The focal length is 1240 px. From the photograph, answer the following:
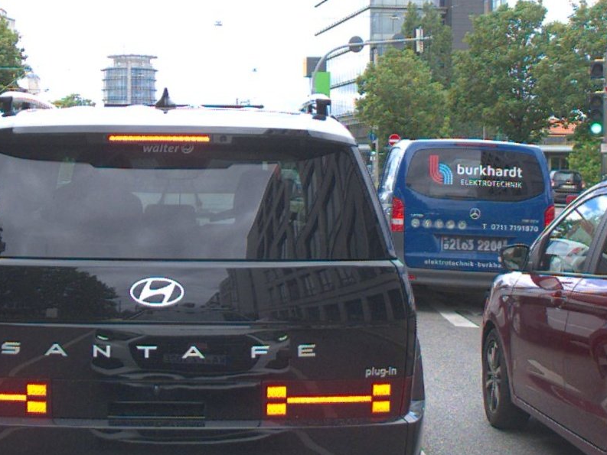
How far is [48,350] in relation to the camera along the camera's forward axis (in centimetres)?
379

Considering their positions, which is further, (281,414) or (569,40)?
(569,40)

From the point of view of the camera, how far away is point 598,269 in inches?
257

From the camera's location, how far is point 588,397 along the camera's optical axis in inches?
241

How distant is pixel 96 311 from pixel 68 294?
0.49ft

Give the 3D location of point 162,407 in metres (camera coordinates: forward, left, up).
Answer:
(3.77, 0.43, -0.52)

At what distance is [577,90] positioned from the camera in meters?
58.9

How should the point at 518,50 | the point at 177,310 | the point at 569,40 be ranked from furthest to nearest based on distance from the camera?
the point at 518,50, the point at 569,40, the point at 177,310

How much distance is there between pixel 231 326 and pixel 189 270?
222mm

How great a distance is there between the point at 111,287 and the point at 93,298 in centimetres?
12

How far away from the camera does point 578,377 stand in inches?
241

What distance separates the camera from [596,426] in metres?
5.96

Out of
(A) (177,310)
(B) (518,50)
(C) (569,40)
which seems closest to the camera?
(A) (177,310)

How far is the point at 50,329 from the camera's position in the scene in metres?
3.75

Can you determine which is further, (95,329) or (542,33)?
(542,33)

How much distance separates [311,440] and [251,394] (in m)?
0.24

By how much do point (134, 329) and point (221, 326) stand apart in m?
0.27

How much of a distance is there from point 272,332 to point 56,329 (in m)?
0.66

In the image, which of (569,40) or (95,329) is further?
(569,40)

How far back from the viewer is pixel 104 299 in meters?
3.71

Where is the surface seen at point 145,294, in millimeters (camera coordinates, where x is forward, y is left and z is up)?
(3657, 472, -192)

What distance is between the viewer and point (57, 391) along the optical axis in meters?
3.81

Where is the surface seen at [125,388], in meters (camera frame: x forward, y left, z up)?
(3.68, 0.53, -0.46)
